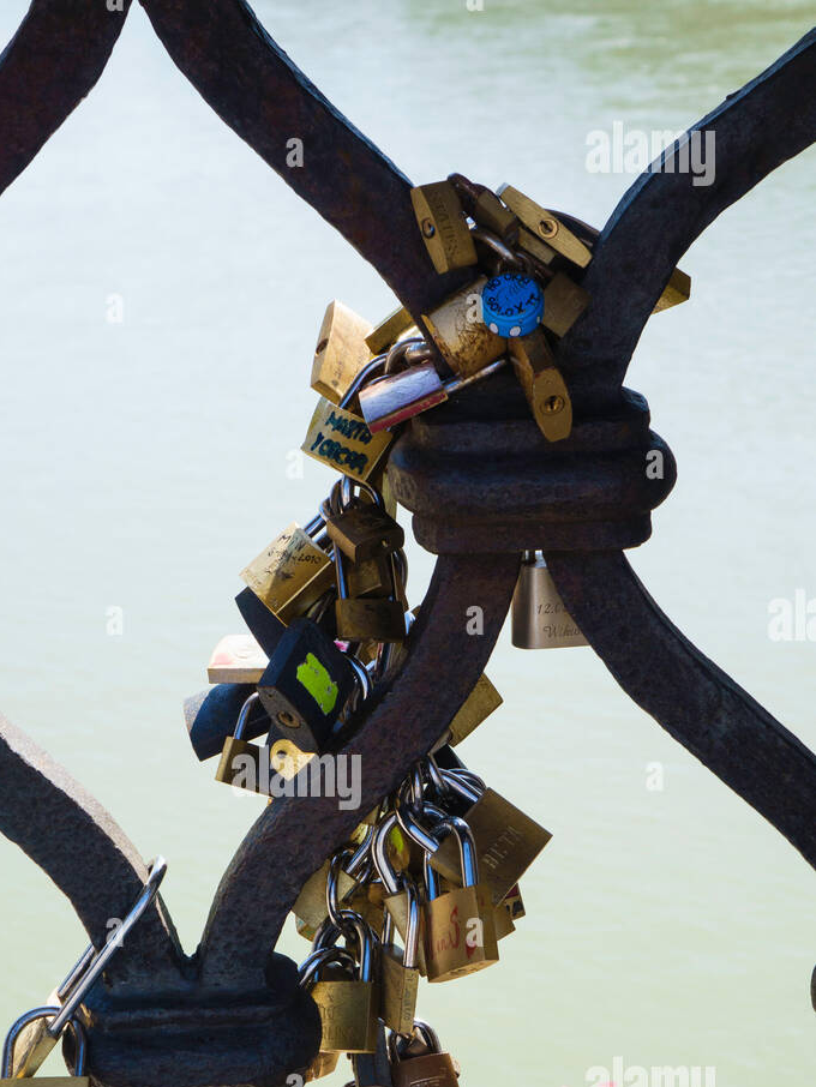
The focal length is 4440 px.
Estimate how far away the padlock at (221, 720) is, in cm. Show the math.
Edge pixels: (188, 736), (261, 704)
Physical size ≈ 3.3 cm
Apparent size = sqrt((261 - 188)^2 + (736 - 704)^2) = 80 px
Depth = focal length * physical size / apparent size = 4440 * 3.3 / 80 = 183.2 cm
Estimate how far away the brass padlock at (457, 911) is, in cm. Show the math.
Edge pixels: (452, 819), (462, 977)
Physical size ≈ 6.4 cm
Apparent size = sqrt((462 - 452)^2 + (977 - 819)^2) = 158 px
Depth = focal length * physical size / apparent size = 4440 * 6.4 / 158 = 179.8 cm
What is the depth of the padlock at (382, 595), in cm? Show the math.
Edge pixels: (383, 556), (383, 645)
Physical size ≈ 3.5 cm
Apparent size = 645 - 556 = 89 px
Depth = focal length * physical size / apparent size = 4440 * 3.5 / 89 = 174.6 cm
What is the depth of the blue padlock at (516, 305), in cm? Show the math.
Edge pixels: (511, 272), (511, 338)
Physical size ≈ 2.5 cm
Apparent size = 338 - 272 = 66 px
Depth = focal length * physical size / apparent size = 4440 * 2.5 / 66 = 168.2 cm
